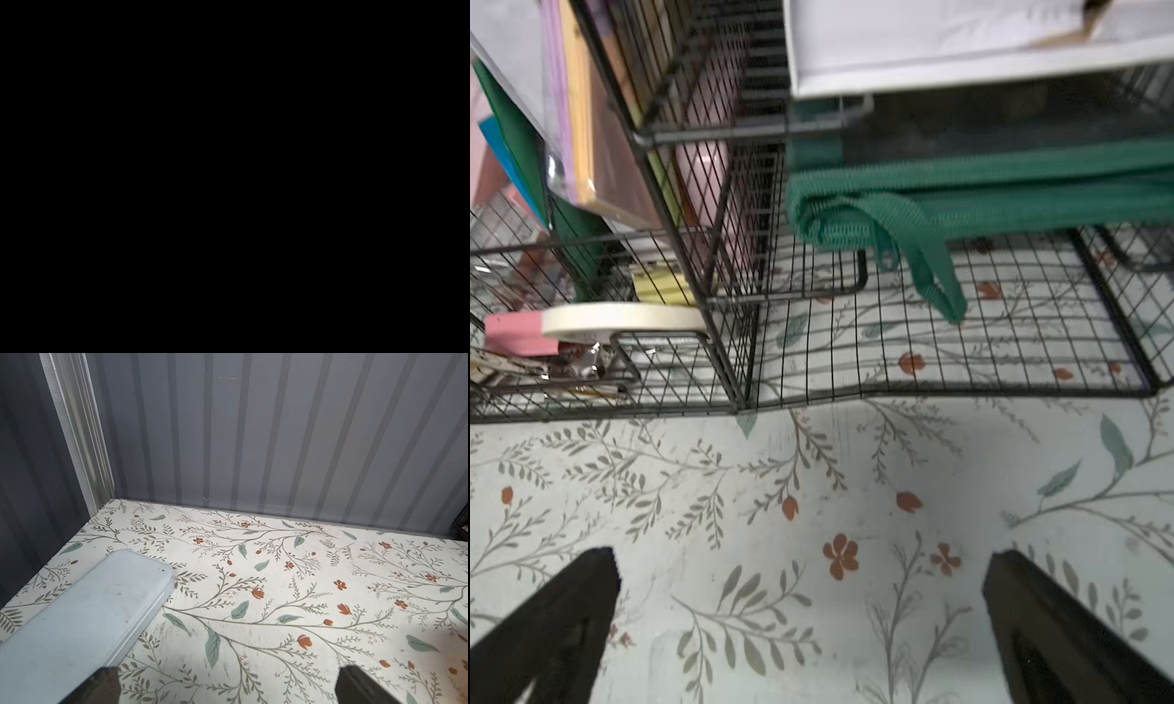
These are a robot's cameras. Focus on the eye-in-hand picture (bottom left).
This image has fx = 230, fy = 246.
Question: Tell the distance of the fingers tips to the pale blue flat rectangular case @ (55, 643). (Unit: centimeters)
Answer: 17.7 cm.

